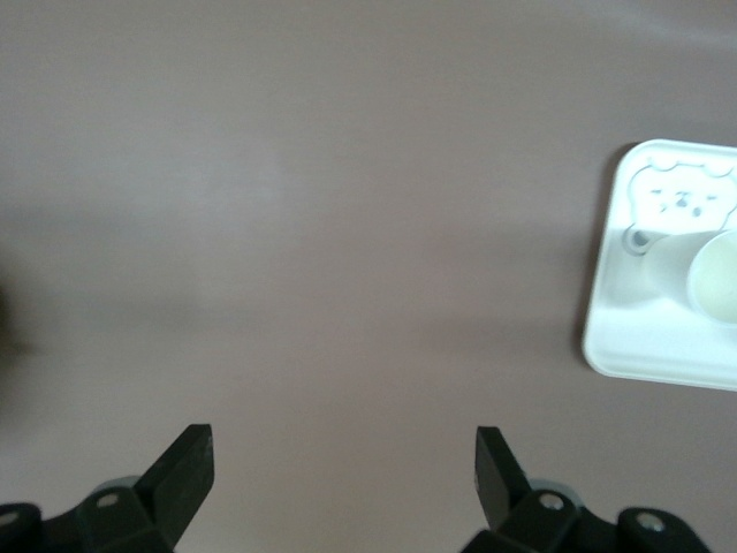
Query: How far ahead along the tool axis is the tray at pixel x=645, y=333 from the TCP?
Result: 0.262 m
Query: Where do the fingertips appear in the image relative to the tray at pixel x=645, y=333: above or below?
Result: Below
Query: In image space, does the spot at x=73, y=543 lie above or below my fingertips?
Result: Below
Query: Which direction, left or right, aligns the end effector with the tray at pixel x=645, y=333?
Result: Right
